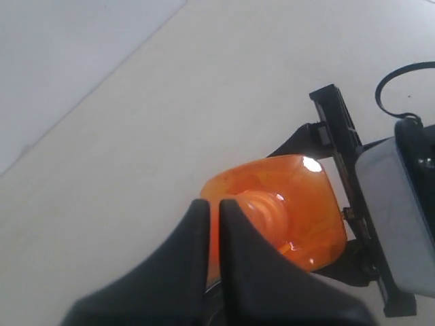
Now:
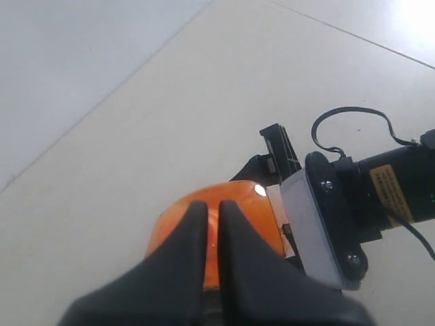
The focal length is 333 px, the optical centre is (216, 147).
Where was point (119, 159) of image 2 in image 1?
[138, 129]
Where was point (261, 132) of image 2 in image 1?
[311, 95]
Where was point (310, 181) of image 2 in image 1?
[403, 158]
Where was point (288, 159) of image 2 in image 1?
[348, 129]
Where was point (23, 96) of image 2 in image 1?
[30, 57]
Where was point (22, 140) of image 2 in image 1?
[32, 107]
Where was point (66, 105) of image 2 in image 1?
[78, 69]
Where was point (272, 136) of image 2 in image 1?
[326, 101]
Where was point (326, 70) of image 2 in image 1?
[371, 27]
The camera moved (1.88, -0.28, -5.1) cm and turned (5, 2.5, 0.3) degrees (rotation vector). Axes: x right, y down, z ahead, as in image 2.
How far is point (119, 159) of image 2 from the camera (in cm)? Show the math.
In image 1: (138, 129)
Lens distortion: small
Corrected for the turn = (138, 129) rotated by (-5, -2.5, -0.3) degrees = (123, 158)
Disparity in x = 123 - 119 = 4 px, too small to triangulate
Depth ≈ 53.0 cm
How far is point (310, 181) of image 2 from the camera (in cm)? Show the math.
In image 1: (403, 158)
Lens distortion: small
Corrected for the turn = (403, 158) rotated by (-5, -2.5, -0.3) degrees = (386, 186)
Disparity in x = 386 - 310 = 76 px
Pixels from centre = 386 - 216 = 170 px
Depth = (focal length * move right - pixels from centre * move ahead) / disparity = (333 * 1.88 - 170 * (-5.1)) / 76 = (626.04 - (-867)) / 76 = 1493.04 / 76 = 19.6 cm
